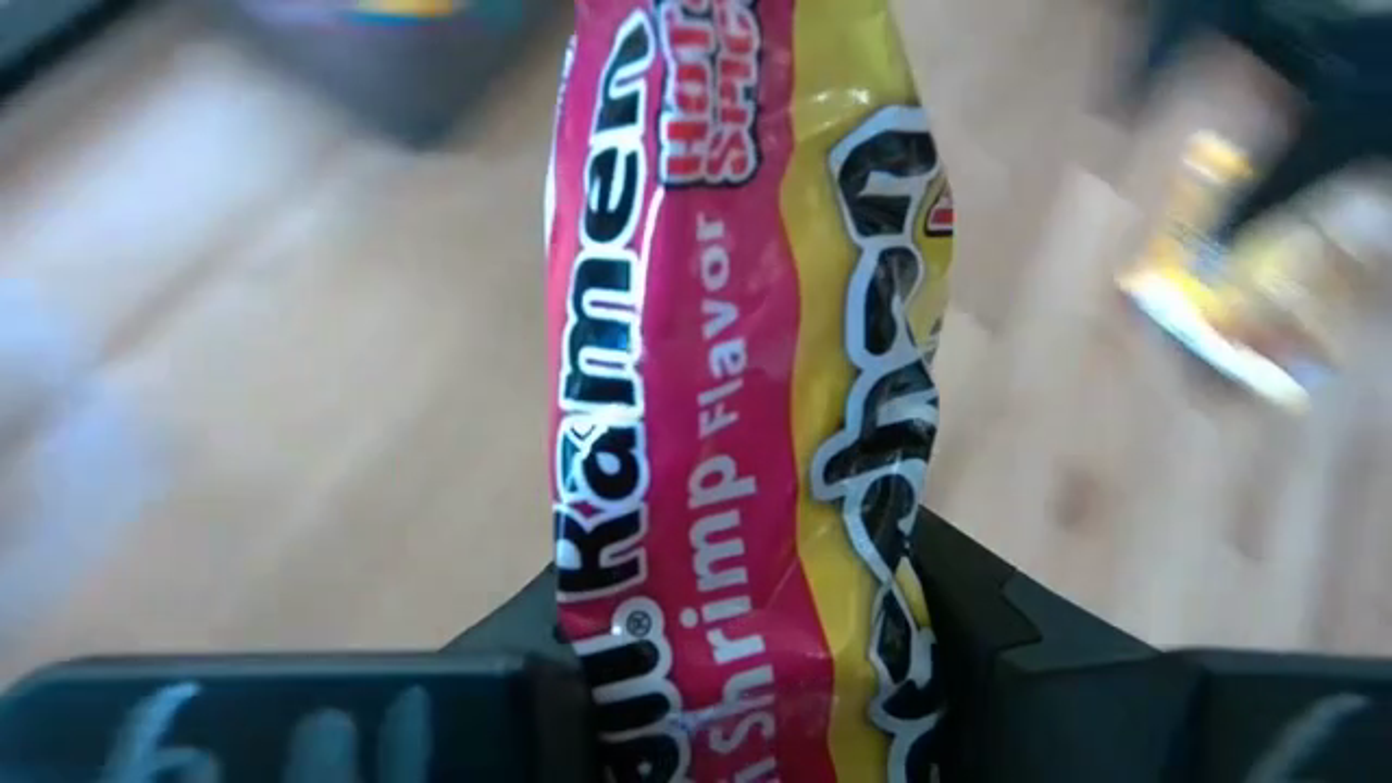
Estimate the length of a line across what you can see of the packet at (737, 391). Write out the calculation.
True span: about 3.9 cm
Edge pixels: (555, 391), (936, 391)
Span in pixels = 936 - 555 = 381 px
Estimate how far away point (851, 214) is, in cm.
6.7
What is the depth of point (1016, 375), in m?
0.37
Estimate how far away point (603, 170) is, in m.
0.06
